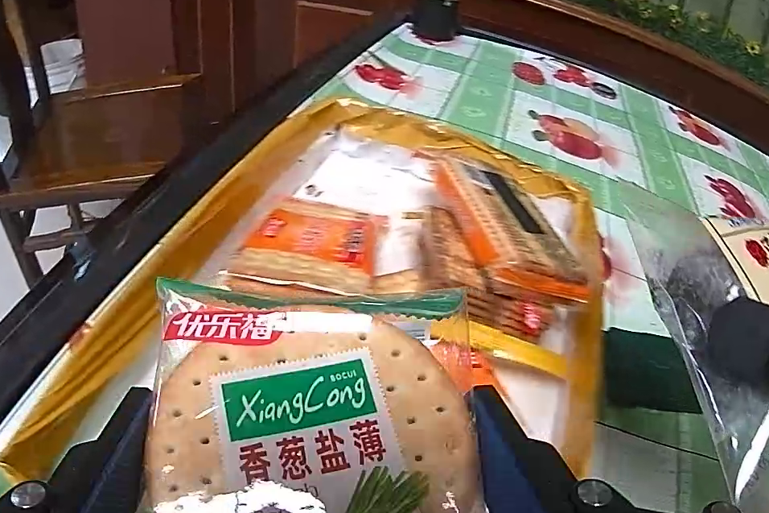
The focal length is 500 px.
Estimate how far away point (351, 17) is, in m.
1.26
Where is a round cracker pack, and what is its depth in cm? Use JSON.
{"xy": [314, 484], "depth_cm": 9.4}
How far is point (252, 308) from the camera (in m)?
0.12
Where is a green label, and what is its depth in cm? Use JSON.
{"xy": [292, 400], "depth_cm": 10.4}
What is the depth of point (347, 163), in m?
0.33
